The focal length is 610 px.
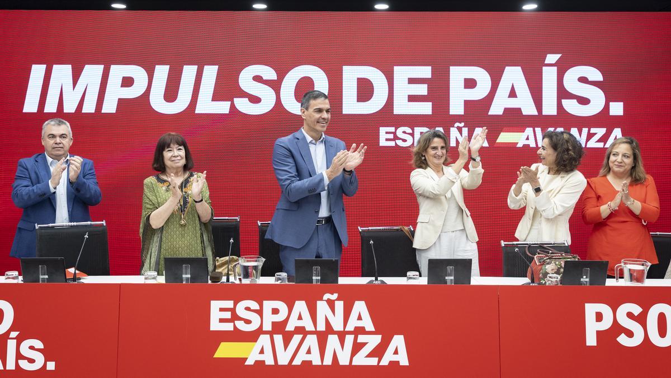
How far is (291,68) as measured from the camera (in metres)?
4.99

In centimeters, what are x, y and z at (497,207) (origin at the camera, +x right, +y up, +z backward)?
(134, -15, -504)

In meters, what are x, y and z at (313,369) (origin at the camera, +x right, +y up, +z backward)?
(-0.08, -0.64, -2.18)

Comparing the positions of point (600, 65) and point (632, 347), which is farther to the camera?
point (600, 65)

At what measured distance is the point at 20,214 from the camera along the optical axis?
194 inches

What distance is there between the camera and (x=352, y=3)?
5172 mm

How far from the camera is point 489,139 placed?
4980 millimetres

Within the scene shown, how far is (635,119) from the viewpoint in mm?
4961

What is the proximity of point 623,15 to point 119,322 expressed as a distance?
15.0 ft

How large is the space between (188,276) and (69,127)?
2021 mm

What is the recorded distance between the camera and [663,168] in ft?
16.3

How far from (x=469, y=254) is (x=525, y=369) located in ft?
4.67

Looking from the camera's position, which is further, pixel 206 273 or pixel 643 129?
pixel 643 129

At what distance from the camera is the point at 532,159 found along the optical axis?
500 cm

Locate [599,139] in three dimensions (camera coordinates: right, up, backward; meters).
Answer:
(2.14, 0.40, -4.96)

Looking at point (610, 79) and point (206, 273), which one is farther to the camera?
point (610, 79)

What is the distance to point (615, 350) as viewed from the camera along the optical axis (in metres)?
2.15

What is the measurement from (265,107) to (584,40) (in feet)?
8.70

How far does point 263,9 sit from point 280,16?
0.70ft

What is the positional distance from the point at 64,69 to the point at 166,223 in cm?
241

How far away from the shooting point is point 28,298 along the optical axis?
2195 millimetres
